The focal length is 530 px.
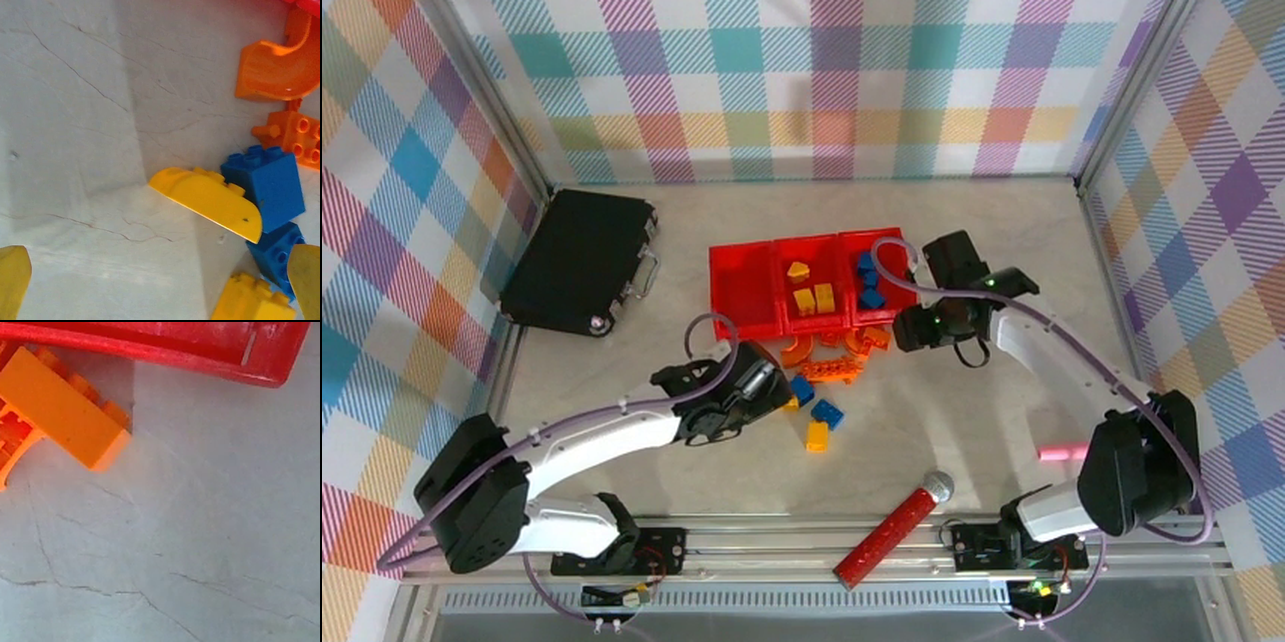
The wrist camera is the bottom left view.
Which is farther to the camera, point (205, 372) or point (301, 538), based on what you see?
point (301, 538)

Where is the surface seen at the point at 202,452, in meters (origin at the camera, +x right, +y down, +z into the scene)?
(0.017, -0.011, 0.216)

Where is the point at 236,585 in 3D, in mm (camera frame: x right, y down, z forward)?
(30, 42, 215)

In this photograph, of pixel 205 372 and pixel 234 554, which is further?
pixel 234 554

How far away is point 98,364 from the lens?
8.55 inches

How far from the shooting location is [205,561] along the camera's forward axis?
0.707 ft

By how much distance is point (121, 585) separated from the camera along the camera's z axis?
0.711 feet

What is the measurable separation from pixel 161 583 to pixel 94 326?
102 millimetres

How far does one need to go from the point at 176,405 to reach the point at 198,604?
81 millimetres

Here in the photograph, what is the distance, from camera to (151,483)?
0.710 ft

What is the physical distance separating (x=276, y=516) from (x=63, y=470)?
88mm

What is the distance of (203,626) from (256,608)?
22mm

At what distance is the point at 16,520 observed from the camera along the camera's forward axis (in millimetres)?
218

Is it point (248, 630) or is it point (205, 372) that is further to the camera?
point (248, 630)

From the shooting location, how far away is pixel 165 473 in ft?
0.710

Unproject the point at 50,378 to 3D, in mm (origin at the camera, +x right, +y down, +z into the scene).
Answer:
(-38, -36, 186)

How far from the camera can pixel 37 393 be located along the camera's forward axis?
0.186 meters

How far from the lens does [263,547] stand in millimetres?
215

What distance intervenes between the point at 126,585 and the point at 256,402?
90 millimetres

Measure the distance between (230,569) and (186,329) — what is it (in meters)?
0.095

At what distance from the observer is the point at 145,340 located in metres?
0.181
